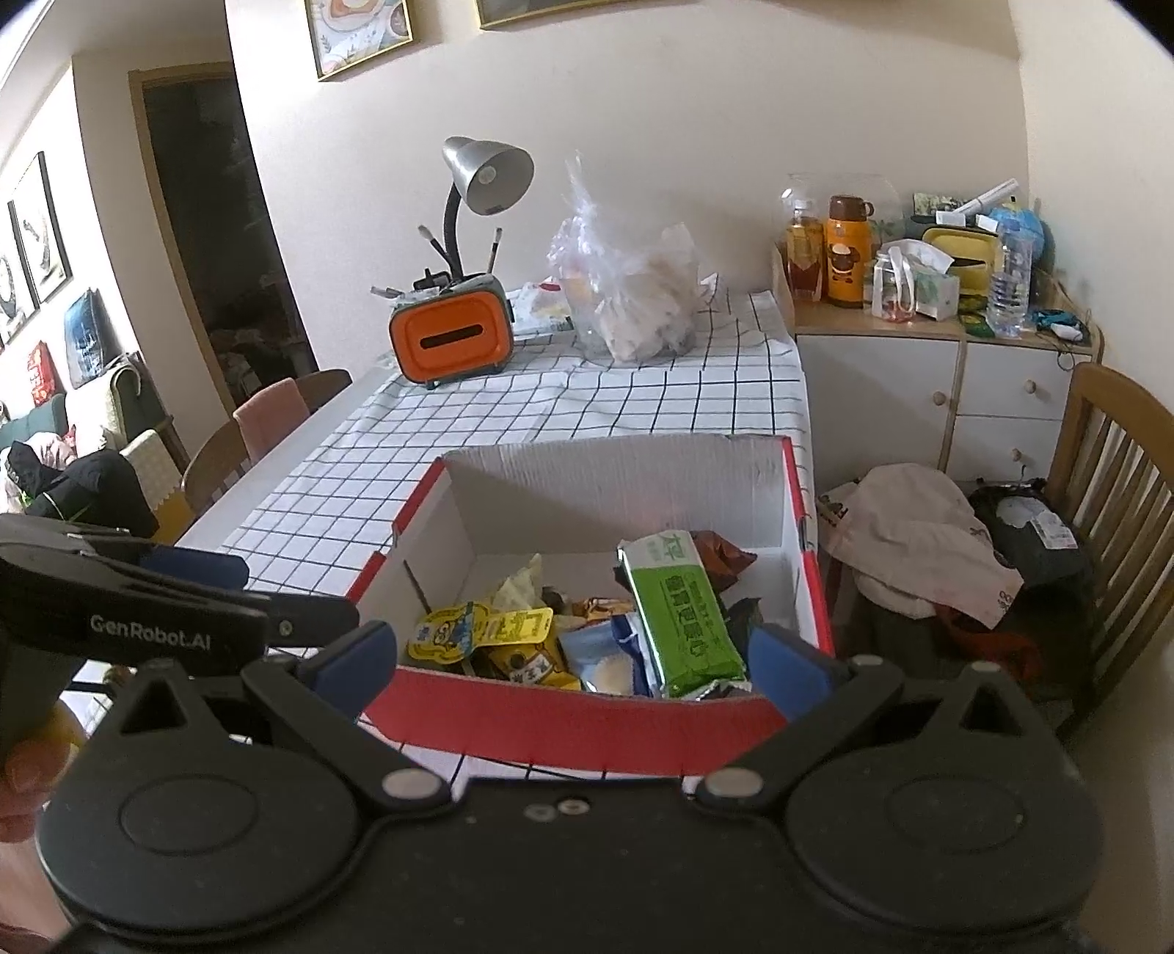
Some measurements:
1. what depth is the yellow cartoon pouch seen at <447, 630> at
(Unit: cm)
36.6 cm
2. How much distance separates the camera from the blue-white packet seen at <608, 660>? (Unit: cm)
31.8 cm
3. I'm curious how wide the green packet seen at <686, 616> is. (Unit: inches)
1.8 in
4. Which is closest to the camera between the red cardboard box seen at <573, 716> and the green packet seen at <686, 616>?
the red cardboard box
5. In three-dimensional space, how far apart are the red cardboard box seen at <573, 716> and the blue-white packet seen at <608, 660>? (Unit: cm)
6.8 cm
